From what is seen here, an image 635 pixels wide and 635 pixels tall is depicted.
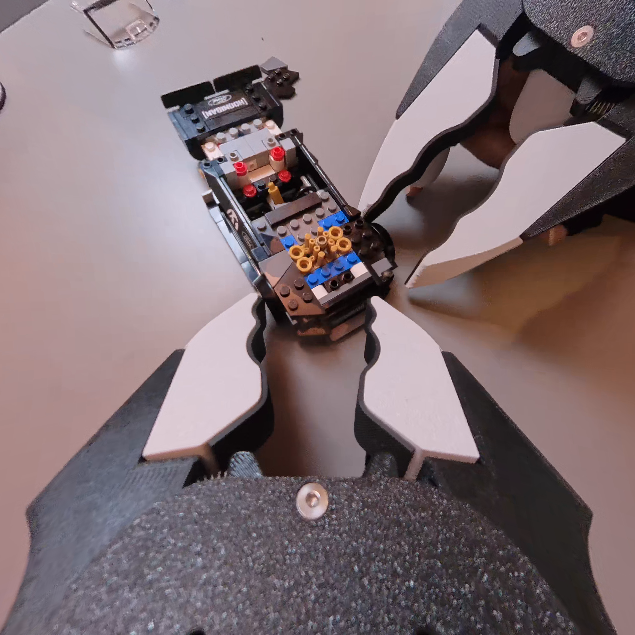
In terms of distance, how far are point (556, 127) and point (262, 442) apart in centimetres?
15.4

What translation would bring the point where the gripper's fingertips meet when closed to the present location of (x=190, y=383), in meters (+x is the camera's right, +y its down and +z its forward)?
(-0.035, 0.028, -0.067)

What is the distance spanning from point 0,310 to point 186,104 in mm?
154

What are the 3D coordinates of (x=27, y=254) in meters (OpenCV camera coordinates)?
(-0.167, -0.036, 0.153)

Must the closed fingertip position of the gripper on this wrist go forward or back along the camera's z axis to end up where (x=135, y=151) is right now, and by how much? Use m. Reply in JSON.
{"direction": "forward", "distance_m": 0.036}

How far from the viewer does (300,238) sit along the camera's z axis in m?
0.142

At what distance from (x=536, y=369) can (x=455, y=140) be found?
5.33 inches

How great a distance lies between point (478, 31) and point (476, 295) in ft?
0.409

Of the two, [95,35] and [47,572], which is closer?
[47,572]

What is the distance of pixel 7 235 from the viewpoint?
0.510 feet

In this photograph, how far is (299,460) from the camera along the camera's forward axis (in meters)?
0.135

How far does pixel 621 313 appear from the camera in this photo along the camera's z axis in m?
0.172

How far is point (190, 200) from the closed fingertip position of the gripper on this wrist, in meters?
0.108

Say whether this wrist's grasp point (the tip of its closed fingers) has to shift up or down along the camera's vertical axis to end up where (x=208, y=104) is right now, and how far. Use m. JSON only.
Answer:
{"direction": "up", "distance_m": 0.119}

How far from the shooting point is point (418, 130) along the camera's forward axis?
0.129 m

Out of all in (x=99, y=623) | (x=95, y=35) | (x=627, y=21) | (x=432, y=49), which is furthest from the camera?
(x=95, y=35)

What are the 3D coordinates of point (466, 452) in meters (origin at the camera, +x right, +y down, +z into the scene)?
(0.035, 0.031, 0.062)

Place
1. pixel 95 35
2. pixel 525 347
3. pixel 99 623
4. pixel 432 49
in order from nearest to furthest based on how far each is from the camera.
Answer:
1. pixel 99 623
2. pixel 432 49
3. pixel 525 347
4. pixel 95 35

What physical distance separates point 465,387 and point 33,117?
0.986 feet

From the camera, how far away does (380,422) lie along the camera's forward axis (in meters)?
0.068

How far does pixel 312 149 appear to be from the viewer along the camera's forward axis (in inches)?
7.55

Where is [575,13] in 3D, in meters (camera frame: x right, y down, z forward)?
(0.089, -0.105, 0.092)

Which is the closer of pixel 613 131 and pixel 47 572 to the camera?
pixel 47 572

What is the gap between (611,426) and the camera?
0.496 ft

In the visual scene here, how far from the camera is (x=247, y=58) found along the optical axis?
0.212 metres

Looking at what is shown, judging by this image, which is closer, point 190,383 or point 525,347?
point 190,383

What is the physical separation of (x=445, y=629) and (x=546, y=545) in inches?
1.03
